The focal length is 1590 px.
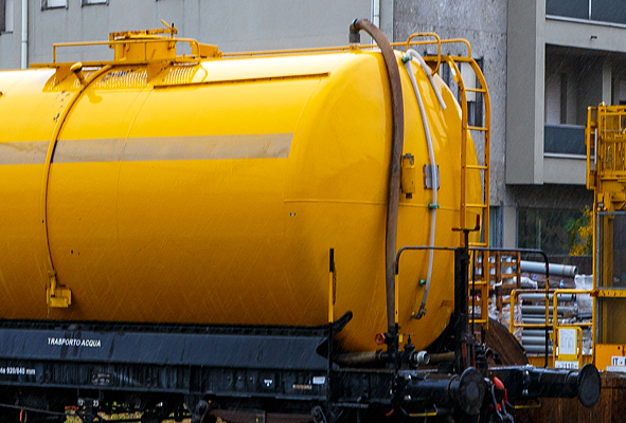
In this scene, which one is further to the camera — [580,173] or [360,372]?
[580,173]

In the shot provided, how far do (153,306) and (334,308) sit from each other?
1.69 m

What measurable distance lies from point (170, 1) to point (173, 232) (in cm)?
2657

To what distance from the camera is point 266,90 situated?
12441mm

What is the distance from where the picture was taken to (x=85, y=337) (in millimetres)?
13318

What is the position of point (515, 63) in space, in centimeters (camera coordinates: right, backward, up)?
(477, -3797, 348)

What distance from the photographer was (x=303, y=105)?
12.1 metres

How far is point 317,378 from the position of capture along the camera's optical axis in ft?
40.1

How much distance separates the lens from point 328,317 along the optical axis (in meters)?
12.2

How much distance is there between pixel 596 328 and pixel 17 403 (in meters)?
9.59

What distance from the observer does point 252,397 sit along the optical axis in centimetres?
1266

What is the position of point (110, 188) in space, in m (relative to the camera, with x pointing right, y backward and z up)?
(-1.64, -12.82, 0.19)

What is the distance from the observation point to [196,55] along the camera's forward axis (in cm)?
1357

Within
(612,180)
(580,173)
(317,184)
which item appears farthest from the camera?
(580,173)

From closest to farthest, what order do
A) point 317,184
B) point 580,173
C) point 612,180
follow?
point 317,184 < point 612,180 < point 580,173

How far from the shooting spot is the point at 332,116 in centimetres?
1215

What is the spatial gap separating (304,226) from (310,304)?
2.19 feet

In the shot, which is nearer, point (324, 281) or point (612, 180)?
point (324, 281)

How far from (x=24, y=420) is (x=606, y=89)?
2869cm

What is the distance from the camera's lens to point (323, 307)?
40.2 ft

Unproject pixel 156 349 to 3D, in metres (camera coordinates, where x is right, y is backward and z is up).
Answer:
(-1.29, -13.03, -1.14)

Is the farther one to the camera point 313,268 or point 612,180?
point 612,180

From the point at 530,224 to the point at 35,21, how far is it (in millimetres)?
13551
